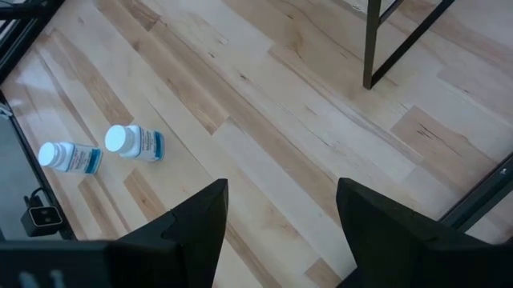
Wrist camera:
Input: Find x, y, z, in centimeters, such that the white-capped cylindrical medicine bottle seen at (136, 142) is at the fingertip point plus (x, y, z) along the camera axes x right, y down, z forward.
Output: (-19.6, -2.5, 27.5)
